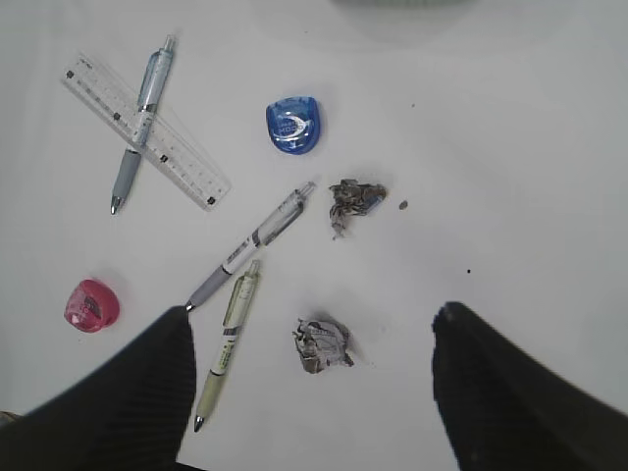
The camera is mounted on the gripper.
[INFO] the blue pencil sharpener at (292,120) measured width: 4 cm.
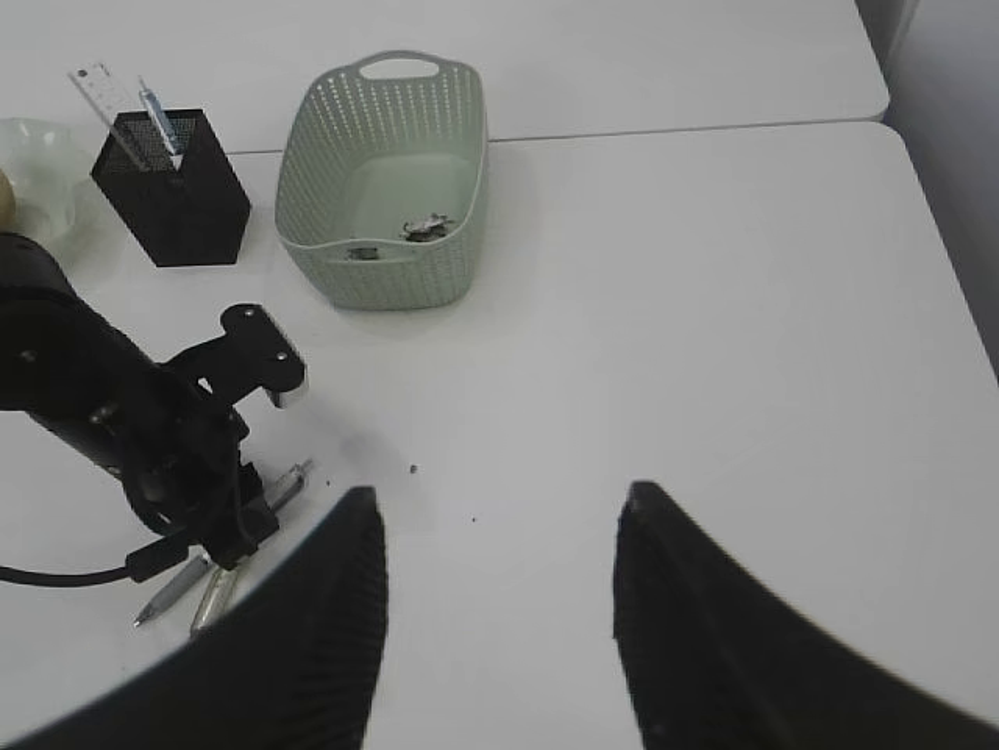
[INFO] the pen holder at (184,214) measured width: 9 cm.
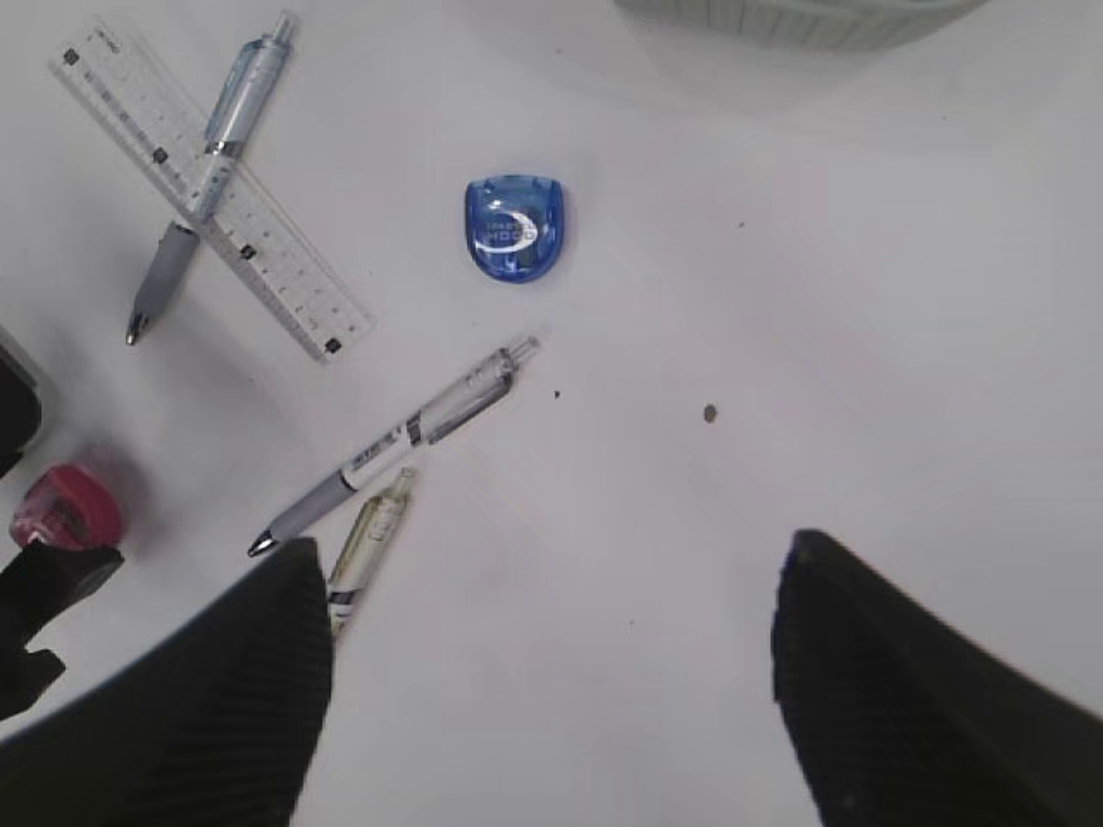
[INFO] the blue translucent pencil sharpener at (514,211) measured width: 4 cm.
